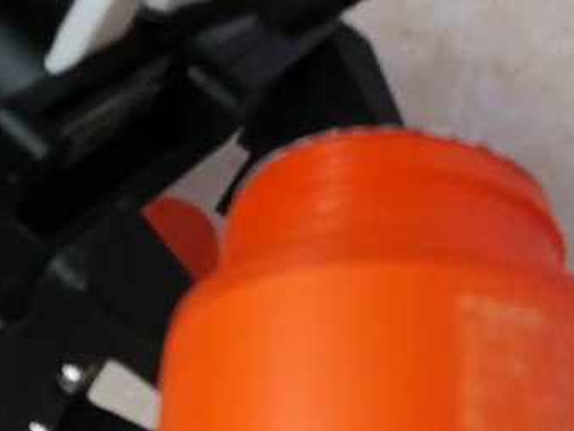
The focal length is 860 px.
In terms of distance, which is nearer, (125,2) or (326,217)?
(326,217)

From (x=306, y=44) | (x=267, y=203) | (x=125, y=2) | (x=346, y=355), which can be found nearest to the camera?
(x=346, y=355)

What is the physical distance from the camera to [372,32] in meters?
0.420

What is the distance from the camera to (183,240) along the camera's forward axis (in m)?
0.306

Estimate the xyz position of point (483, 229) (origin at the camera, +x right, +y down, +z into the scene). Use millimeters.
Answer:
(19, 1, 84)

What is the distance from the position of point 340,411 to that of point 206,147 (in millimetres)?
135

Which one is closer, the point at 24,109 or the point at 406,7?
the point at 24,109

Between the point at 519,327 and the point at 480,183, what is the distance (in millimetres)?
21

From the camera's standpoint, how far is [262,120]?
9.69 inches

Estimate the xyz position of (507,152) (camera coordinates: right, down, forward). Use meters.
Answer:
(0.093, -0.027, 0.356)

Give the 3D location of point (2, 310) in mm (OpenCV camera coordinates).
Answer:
(-54, 18, 159)

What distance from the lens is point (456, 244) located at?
7.7cm

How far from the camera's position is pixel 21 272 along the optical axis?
161mm

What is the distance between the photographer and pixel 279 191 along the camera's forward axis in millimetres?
94

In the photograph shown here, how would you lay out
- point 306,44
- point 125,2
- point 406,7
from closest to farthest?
point 125,2, point 306,44, point 406,7

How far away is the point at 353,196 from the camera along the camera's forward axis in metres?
0.086

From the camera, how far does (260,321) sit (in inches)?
3.00

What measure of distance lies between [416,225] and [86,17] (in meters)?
0.104

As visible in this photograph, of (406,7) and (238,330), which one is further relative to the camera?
(406,7)

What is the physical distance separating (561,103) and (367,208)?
318 millimetres

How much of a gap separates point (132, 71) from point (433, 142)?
10.5 cm

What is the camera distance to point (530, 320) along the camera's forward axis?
2.88 inches
